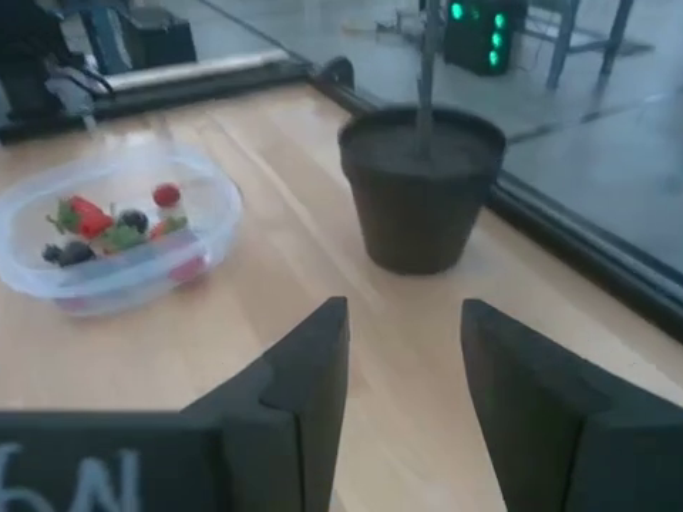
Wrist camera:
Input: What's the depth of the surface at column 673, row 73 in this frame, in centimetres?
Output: 304.0
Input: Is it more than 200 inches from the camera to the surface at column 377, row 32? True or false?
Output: False.
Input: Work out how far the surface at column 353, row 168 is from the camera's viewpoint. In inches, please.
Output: 12.5
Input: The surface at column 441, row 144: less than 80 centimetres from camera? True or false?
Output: True.
